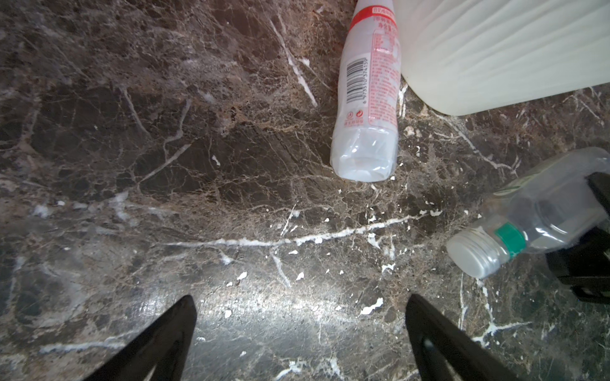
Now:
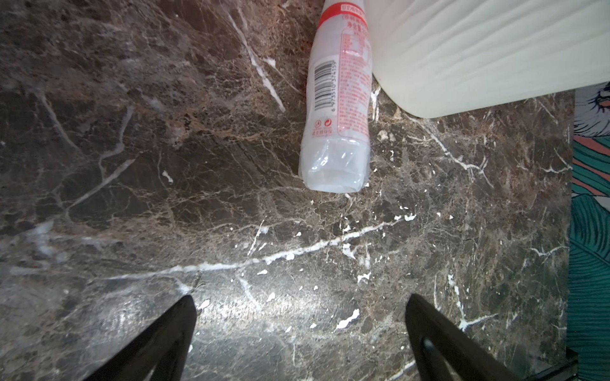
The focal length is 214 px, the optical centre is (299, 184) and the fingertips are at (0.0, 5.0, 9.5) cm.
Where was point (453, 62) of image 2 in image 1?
[480, 59]
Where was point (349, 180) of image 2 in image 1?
[378, 166]
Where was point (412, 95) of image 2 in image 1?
[439, 91]
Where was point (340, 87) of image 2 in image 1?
[371, 81]
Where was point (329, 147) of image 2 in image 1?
[360, 136]
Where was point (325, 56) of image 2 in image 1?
[357, 54]
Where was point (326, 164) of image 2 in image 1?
[357, 152]
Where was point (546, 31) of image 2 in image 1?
[566, 29]
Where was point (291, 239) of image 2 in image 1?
[319, 224]
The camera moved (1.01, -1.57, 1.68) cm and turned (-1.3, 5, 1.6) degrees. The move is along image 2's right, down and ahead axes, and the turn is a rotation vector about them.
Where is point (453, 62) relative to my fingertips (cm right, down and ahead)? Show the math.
Match in image 1: (480, 59)
Lens distortion: small
With the camera's turn undone = (480, 59) rotated by (1.3, -5, -1.6) degrees = (449, 56)
Shift in y = 56 - 62 = -6 px, too small to triangulate
Depth by eye ≈ 17.9 cm
Right of the camera ≈ 13.0 cm
Down from the camera ≈ -9.6 cm
Offset = (right, down, depth) - fingertips = (13.0, -9.6, 17.9) - (0.0, 5.0, 9.5) = (13.0, -14.6, 8.4) cm
Is that point where the fingertips would close? no
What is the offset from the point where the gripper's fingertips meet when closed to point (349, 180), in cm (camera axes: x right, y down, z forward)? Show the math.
Match in image 1: (378, 166)
Lens distortion: small
With the camera's turn undone = (378, 166) rotated by (1.3, -5, -1.6) degrees = (357, 160)
Shift in y = 160 - 180 = -20 px
Pixels from centre = 160 - 184 = -24 px
Depth = (focal length × move down - pixels from centre × move ahead) / shift = (214 × (-1.57) - (-24) × 1.68) / (-20) = (-335.98 - (-40.32)) / (-20) = -295.66 / (-20) = 14.8 cm
Right of the camera = (x - centre x) × depth / focal length = (349 - 299) × 14.8 / 214 = 3.5 cm
Down from the camera = (y - centre y) × depth / focal length = (180 - 184) × 14.8 / 214 = -0.3 cm
Offset = (right, down, depth) - fingertips = (3.5, -0.3, 14.8) - (0.0, 5.0, 9.5) = (3.5, -5.3, 5.3) cm
Is that point where the fingertips would close? no
